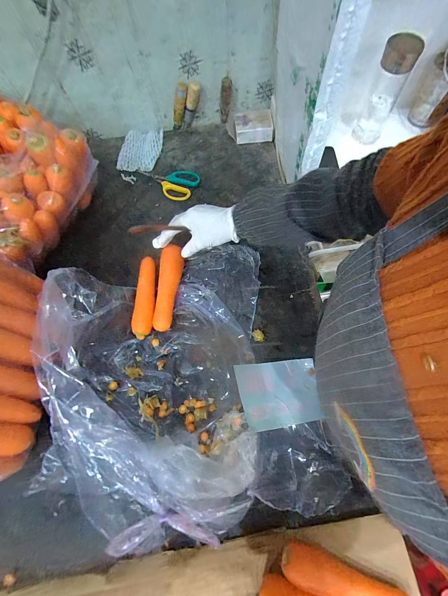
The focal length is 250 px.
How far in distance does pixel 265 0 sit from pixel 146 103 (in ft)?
1.03

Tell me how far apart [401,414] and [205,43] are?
714mm

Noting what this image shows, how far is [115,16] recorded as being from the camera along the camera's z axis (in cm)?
50.2

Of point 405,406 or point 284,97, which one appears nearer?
point 405,406

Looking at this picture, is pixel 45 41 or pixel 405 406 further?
pixel 45 41

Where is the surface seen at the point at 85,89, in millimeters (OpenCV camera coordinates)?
(-301, -457, 598)

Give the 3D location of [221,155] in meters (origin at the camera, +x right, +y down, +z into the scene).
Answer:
(0.000, -0.347, 0.634)

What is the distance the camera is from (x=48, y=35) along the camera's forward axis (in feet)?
1.68

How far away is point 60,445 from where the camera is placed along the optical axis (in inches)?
12.80

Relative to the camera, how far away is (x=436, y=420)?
13.8 cm

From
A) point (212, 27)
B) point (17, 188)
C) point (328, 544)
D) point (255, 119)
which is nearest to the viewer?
point (328, 544)

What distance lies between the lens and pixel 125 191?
2.032ft

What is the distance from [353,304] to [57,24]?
0.71 m

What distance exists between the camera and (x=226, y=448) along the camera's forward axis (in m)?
0.37

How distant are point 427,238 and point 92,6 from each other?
68.7 cm

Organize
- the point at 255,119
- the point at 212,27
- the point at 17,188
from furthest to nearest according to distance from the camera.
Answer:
the point at 255,119 > the point at 212,27 > the point at 17,188

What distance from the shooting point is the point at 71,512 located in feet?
1.20

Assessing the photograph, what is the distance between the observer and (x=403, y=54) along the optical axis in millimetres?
449

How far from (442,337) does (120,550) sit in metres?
0.40

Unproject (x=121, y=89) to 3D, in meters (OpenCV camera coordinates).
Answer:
(-0.226, -0.467, 0.605)

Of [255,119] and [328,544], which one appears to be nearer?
[328,544]

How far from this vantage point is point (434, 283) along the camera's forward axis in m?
0.15

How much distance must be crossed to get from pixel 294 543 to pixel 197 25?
0.87m
